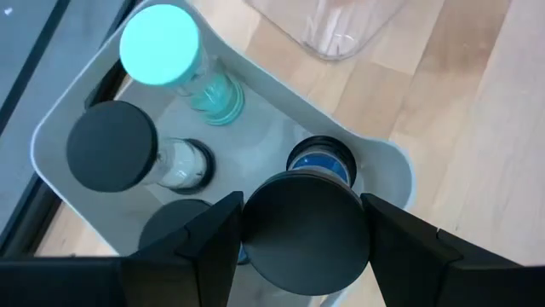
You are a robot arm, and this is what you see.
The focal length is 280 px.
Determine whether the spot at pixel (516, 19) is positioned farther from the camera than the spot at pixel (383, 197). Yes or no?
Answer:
yes
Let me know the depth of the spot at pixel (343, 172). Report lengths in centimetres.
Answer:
approx. 15.2 centimeters
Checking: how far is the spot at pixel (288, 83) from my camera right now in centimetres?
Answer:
approx. 23.6 centimeters
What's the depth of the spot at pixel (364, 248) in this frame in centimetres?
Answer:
approx. 9.0 centimeters
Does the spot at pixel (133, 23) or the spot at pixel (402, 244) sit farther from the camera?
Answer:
the spot at pixel (133, 23)
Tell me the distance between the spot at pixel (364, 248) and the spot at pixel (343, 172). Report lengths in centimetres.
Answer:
approx. 6.6 centimeters
